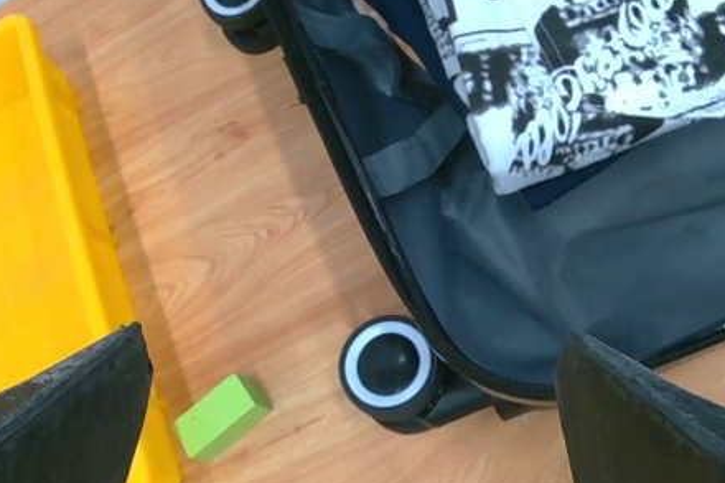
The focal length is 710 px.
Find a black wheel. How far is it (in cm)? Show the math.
Location: (388, 370)
Edges: (356, 330), (424, 412)
Span in pixels = sqrt((424 - 356)^2 + (412 - 330)^2) = 107 px
Real span: about 5.5 cm
Distance = focal length * real span / span in pixels = 710 * 5.5 / 107 = 36.5 cm
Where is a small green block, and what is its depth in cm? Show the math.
Location: (226, 412)
Edges: (184, 448), (258, 388)
Span in pixels = sqrt((258 - 184)^2 + (448 - 388)^2) = 95 px
Real span: about 5.4 cm
Distance = focal length * real span / span in pixels = 710 * 5.4 / 95 = 40.4 cm
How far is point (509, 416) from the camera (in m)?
0.353
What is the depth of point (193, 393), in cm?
44.1
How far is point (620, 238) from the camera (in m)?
0.368
